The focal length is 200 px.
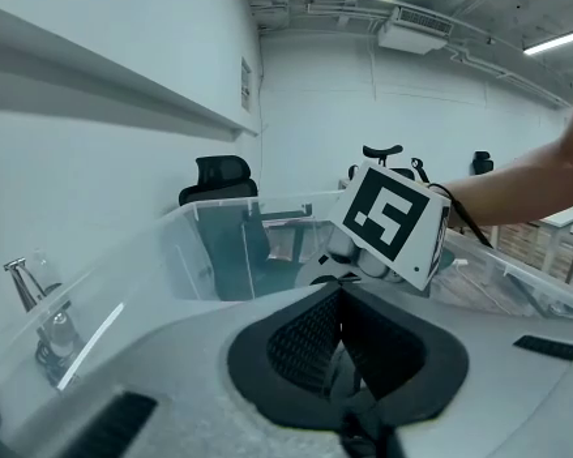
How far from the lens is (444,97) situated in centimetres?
195.3

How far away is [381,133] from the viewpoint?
229.1cm

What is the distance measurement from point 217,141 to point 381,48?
101.18 inches

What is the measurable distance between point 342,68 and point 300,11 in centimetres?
92.2

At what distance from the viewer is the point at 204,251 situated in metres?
0.481

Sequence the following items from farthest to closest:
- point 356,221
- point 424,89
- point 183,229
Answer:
1. point 424,89
2. point 183,229
3. point 356,221

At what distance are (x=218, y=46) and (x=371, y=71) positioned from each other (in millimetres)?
2104

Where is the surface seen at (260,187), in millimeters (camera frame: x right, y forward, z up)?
(-360, 2655, 550)

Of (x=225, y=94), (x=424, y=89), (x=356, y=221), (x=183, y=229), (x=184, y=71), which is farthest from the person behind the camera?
(x=424, y=89)

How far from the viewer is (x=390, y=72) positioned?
1.941 m

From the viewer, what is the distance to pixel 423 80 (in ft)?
6.263

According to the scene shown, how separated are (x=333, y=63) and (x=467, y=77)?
7.837 feet

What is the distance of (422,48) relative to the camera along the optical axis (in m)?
1.533

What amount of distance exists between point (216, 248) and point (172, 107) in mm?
948

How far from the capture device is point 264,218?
1.549 ft

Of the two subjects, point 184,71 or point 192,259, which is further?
point 184,71

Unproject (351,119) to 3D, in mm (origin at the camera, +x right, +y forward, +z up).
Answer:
(828, 2260, 1459)

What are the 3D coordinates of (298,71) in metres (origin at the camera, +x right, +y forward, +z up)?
(0.055, 2.083, 2.032)

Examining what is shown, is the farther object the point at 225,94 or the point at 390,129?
the point at 390,129

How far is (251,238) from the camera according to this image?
19.08 inches

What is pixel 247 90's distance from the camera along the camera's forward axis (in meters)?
1.794

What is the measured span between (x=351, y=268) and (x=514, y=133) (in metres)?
4.944

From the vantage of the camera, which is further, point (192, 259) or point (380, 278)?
point (192, 259)
